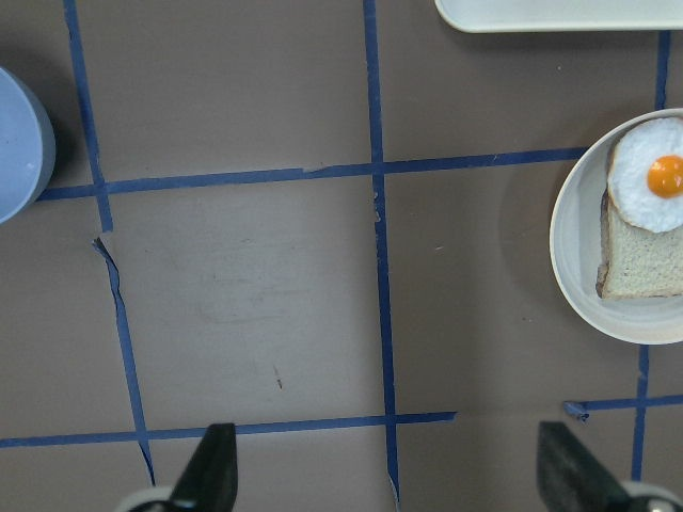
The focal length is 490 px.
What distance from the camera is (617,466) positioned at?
1.596 feet

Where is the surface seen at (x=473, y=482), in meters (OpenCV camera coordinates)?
(0.128, 0.223, 0.490)

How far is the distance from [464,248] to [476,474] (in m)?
0.23

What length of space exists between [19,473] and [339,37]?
51.2 cm

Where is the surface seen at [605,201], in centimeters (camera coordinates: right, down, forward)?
(22.2, -4.8, 42.0)

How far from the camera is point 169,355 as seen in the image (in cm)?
46.2

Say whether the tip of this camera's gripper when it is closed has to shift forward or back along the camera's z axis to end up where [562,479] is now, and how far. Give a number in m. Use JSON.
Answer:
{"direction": "back", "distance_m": 0.032}

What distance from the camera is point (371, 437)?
48.0cm

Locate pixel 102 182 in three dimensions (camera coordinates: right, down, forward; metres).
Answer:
(-0.209, -0.065, 0.428)

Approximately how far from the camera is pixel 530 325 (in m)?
0.46

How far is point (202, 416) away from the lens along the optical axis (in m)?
0.47

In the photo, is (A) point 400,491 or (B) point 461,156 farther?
(A) point 400,491

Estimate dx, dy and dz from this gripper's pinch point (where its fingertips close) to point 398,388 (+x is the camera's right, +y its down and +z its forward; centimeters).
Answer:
(3.9, 6.7, 30.9)

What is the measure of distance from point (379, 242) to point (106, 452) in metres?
0.34

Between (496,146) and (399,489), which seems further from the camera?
(399,489)

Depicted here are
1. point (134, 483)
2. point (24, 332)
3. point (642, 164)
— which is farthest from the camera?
point (134, 483)

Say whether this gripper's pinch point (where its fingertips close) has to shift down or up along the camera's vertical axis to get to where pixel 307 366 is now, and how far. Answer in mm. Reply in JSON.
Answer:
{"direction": "down", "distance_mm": 44}

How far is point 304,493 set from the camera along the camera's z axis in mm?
493

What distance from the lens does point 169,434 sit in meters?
0.48

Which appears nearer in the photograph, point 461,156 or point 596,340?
point 461,156

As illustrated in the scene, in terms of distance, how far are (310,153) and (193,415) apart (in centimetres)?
27.2

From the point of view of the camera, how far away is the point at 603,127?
41.9cm

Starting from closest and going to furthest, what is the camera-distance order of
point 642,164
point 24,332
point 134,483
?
point 642,164 → point 24,332 → point 134,483

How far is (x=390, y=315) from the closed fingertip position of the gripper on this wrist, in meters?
0.29

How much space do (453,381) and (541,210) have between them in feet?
0.58

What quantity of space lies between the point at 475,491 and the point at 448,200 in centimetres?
29.2

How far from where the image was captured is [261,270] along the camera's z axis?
0.45 m
